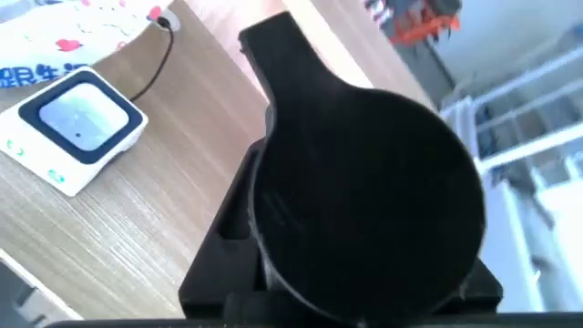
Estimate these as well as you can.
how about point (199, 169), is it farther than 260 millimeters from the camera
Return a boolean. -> True
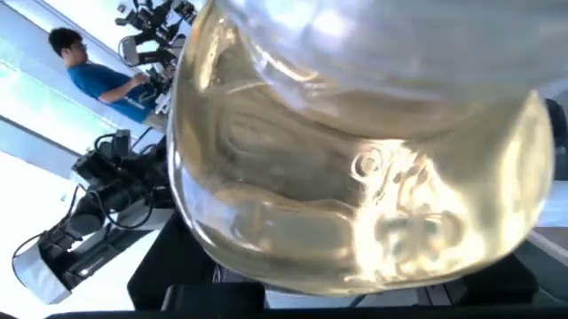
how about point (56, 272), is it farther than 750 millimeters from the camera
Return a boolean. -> False
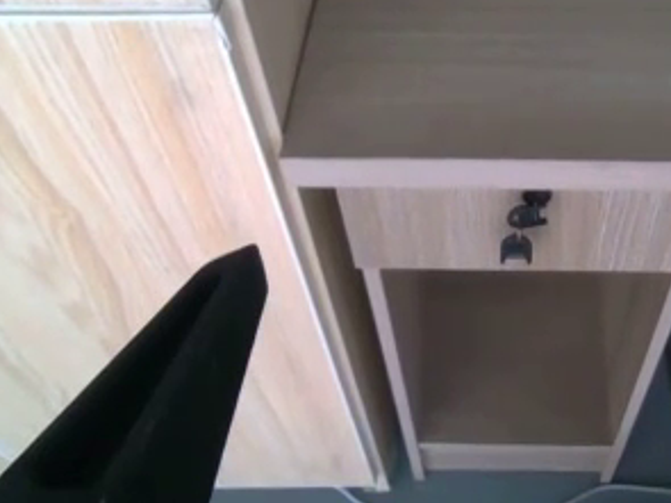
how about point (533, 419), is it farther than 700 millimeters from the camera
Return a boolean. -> True
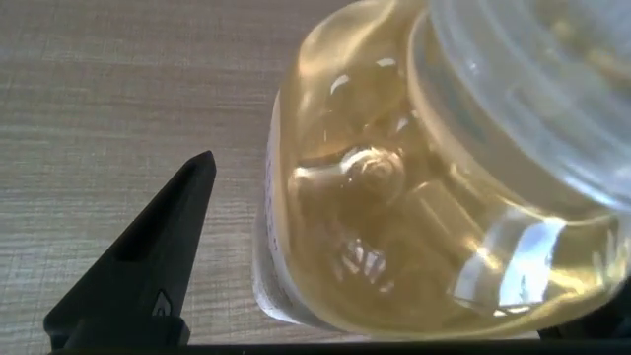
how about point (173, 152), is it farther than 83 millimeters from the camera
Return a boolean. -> True
